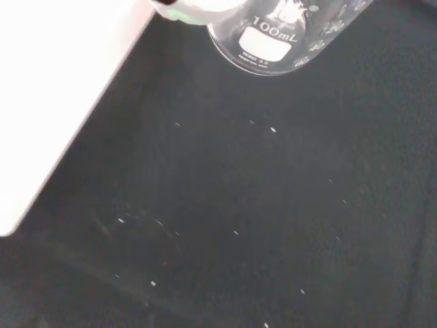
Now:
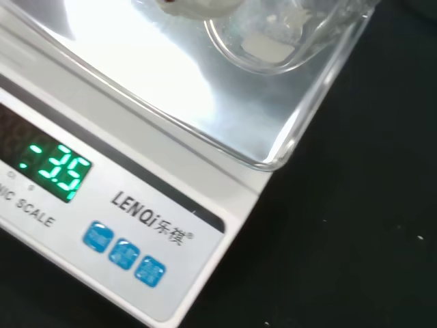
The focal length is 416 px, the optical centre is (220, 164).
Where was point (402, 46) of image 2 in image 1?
out of view
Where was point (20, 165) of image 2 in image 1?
out of view
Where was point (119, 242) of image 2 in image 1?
out of view
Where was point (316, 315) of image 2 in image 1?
[171, 207]
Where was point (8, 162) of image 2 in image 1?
out of view
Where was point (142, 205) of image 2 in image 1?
out of view
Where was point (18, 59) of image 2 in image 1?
out of view
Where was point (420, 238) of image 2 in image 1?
[273, 130]
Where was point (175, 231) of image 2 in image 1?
out of view
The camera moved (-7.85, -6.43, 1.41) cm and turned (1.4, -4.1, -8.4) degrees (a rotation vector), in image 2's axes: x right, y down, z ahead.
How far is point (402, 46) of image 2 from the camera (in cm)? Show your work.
In image 1: out of view, so can't triangulate
Depth by eye: about 36.8 cm
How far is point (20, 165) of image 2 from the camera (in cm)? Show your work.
In image 1: out of view, so can't triangulate
Depth by eye: about 22.7 cm
